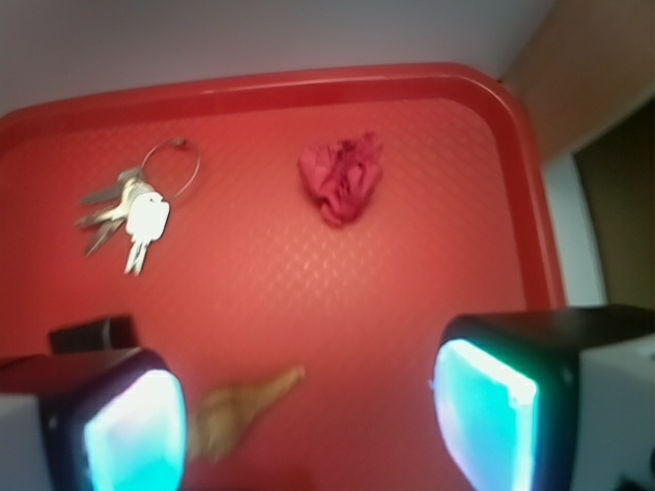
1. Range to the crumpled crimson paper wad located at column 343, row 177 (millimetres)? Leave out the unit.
192
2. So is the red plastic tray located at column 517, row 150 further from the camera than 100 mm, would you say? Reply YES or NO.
YES
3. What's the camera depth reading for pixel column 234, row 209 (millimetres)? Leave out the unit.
221
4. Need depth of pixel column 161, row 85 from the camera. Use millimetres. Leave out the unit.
224
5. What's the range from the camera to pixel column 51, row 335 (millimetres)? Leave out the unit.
187
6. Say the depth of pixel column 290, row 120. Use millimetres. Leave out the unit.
234
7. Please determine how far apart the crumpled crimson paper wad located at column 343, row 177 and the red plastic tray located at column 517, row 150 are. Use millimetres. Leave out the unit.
118
